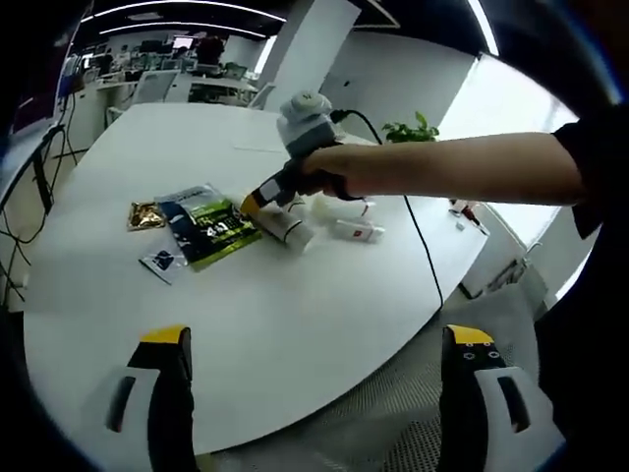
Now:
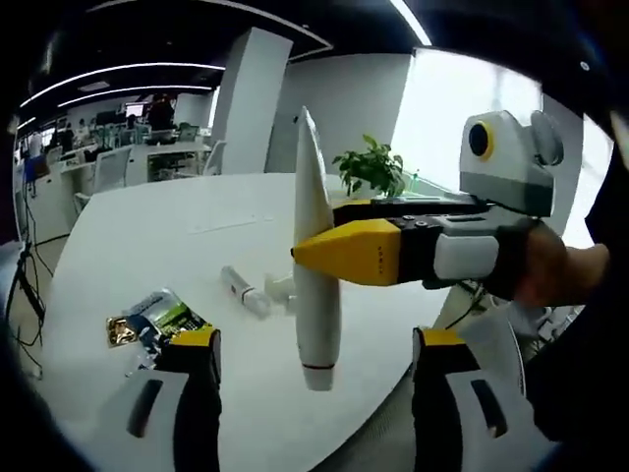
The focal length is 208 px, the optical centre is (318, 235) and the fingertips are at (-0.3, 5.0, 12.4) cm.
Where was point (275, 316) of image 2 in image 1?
[317, 236]
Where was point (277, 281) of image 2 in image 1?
[328, 204]
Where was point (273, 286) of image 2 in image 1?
[322, 207]
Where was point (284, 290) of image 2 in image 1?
[331, 215]
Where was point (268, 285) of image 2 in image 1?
[317, 205]
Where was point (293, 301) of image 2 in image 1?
[341, 225]
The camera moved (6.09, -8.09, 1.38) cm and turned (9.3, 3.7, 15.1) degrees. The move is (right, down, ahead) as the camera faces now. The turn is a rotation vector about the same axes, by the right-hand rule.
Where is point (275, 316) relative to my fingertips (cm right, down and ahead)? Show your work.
Same point in image 1: (317, 236)
Lens distortion: too large to triangulate
Depth by eye: about 34.2 cm
Right of the camera: about -7.5 cm
Down from the camera: about 14.2 cm
Offset = (right, down, depth) - fingertips = (-7.5, 14.2, 34.2) - (-0.3, 5.0, 12.4) = (-7.2, 9.2, 21.8) cm
Between the fingers? no
